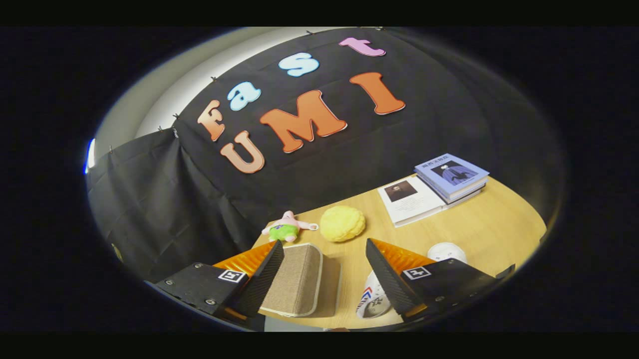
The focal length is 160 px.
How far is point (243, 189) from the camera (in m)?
1.018
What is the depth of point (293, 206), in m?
1.013
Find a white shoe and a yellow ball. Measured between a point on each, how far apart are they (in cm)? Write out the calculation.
White shoe: pixel (445, 251), depth ≈ 26.7 cm
Yellow ball: pixel (342, 222), depth ≈ 48.6 cm
Difference in the image plane ≈ 22.2 cm
Depth difference = 48.6 - 26.7 = 21.9 cm
Straight-line distance = sqrt(difference in the image plane^2 + depth difference^2) = sqrt(22.2^2 + 21.9^2) = 31.2 cm
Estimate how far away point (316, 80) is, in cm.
62.5
